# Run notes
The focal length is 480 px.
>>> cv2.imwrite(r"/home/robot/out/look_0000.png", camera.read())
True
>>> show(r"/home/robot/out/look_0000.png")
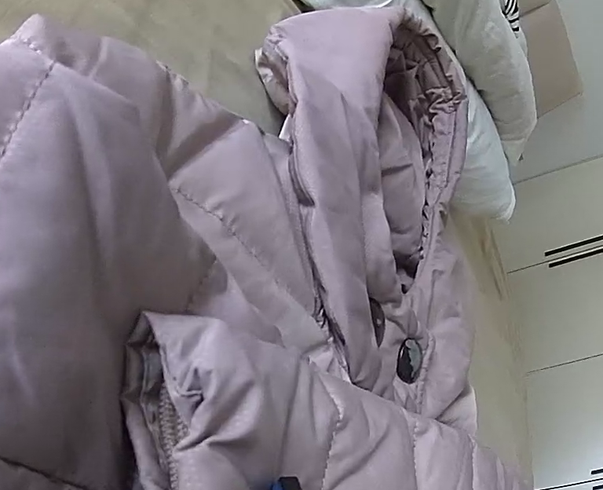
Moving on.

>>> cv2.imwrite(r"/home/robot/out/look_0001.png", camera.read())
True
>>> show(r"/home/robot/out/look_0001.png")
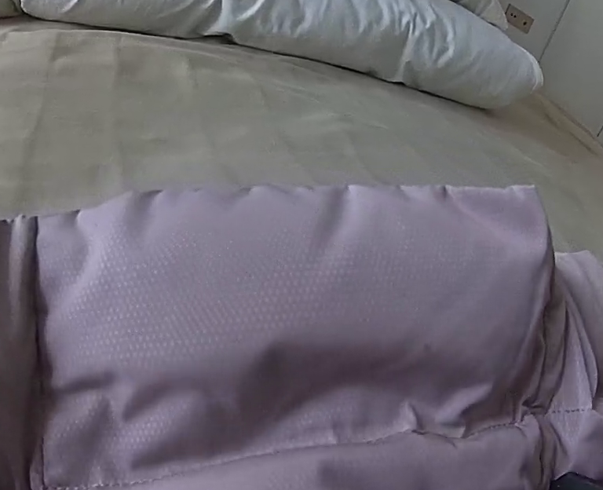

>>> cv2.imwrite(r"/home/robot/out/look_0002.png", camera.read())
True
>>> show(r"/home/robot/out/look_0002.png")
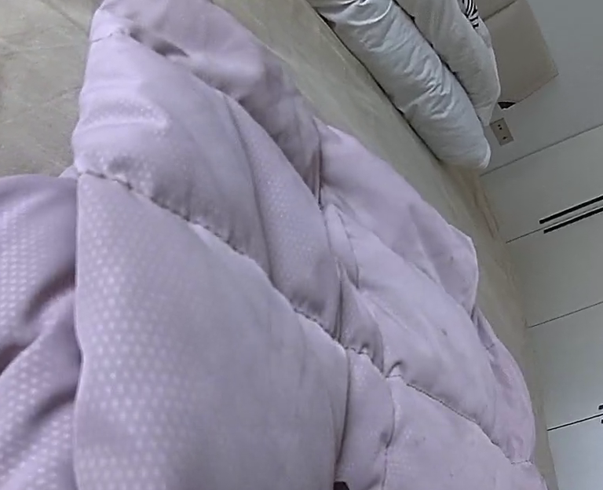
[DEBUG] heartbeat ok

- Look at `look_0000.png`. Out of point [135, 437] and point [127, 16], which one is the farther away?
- Point [127, 16]
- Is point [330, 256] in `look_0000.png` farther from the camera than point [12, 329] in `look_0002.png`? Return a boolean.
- True
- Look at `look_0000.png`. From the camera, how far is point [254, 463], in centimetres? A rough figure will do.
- 10 cm
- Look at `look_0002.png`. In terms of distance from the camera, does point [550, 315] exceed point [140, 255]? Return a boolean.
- True
